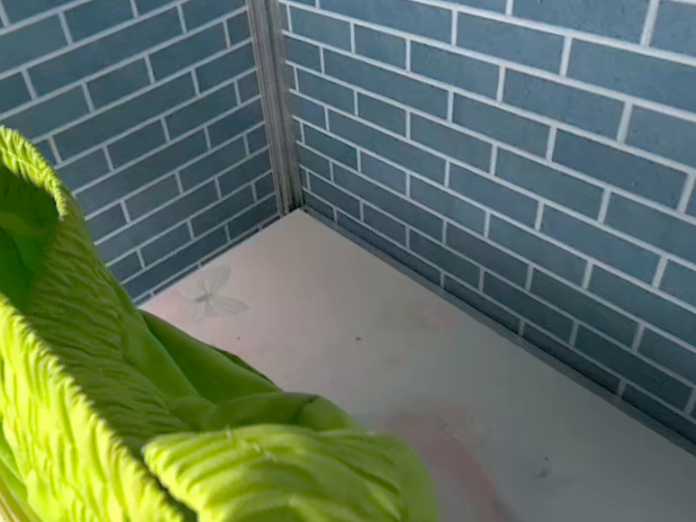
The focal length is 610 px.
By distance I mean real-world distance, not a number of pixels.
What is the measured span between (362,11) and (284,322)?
0.37 m

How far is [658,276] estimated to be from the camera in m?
0.62

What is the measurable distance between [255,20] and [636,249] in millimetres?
557

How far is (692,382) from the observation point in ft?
2.15

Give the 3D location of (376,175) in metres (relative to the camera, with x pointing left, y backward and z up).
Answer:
(-0.033, -0.861, 0.107)

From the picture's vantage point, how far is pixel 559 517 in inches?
24.09

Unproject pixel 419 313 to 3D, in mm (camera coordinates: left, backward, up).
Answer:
(-86, -819, -67)

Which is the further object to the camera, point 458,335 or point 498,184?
point 458,335

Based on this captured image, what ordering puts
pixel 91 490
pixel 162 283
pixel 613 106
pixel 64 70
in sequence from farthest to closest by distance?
pixel 162 283
pixel 64 70
pixel 613 106
pixel 91 490

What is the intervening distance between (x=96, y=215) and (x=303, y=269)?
0.30 meters

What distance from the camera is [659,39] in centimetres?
52.0

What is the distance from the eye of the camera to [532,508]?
0.62 m

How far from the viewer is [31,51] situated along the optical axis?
66.9 centimetres

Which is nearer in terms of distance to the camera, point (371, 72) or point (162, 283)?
point (371, 72)

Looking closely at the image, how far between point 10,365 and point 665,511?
2.047 ft

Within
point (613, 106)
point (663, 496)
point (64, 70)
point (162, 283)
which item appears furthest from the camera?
point (162, 283)

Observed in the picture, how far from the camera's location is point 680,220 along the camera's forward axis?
1.909 feet

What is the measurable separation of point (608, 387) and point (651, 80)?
339 mm

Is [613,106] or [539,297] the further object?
[539,297]

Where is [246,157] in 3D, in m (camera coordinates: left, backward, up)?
(0.165, -0.957, 0.151)

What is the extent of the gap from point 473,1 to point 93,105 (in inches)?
18.22

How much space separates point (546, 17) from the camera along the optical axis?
0.57 metres

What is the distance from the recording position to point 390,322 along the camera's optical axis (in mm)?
810
